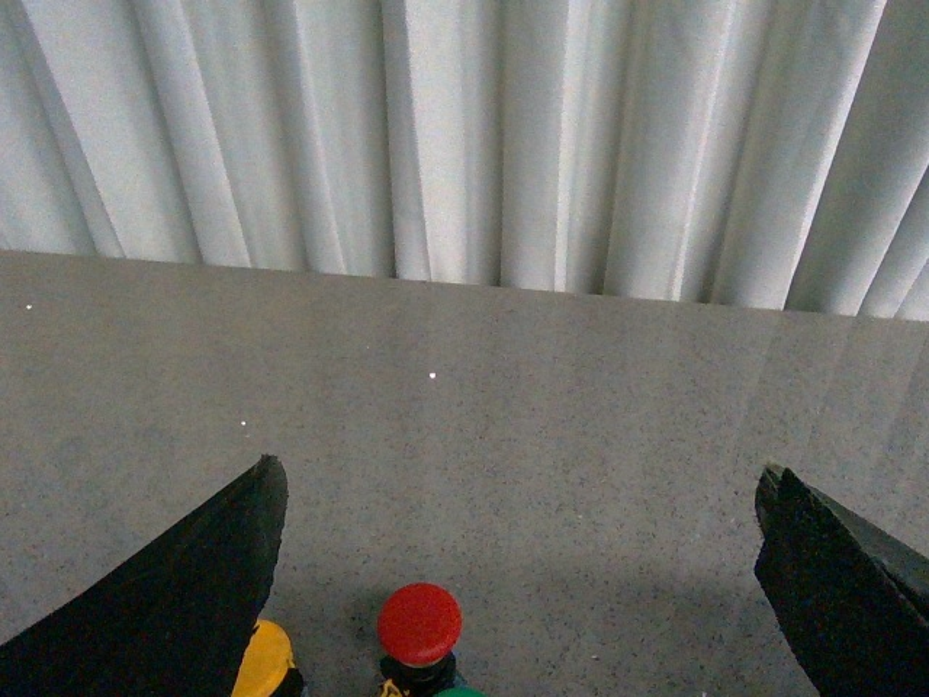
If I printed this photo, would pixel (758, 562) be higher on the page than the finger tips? No.
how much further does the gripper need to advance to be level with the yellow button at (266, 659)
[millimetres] Approx. 70 millimetres.
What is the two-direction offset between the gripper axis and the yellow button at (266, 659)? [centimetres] 9.3 centimetres to the left; 16.5 centimetres down.
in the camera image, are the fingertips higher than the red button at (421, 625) Yes.
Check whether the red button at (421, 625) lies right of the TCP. No.
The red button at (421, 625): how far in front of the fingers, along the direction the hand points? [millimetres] Approx. 86 millimetres.
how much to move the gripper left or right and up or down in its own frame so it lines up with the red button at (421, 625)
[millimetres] 28 millimetres to the left; 164 millimetres down.
